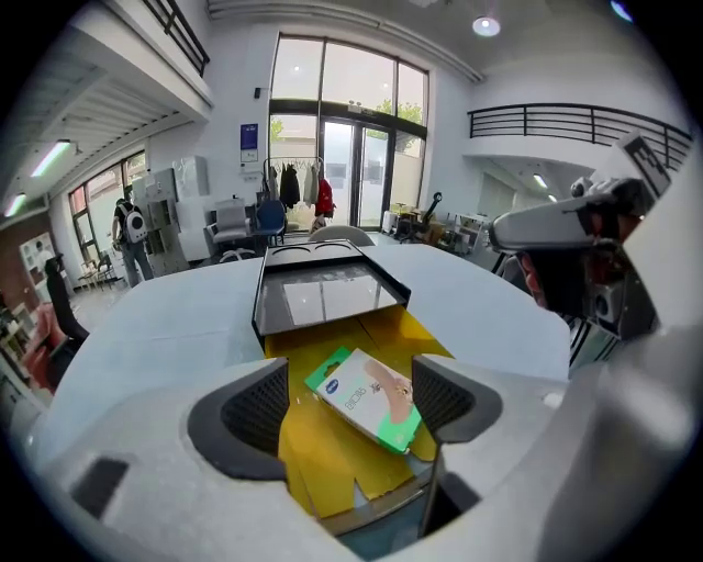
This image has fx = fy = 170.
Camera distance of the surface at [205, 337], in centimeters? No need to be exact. Around 23 cm.
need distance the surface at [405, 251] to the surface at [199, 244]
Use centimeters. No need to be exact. It's about 306 cm.
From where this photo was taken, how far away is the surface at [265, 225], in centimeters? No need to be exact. The depth is 226 cm.
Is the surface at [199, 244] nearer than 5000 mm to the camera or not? yes
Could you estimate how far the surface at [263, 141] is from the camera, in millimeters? It's roughly 2137 mm from the lens.
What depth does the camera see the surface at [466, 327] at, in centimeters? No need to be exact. Its depth is about 29 cm.
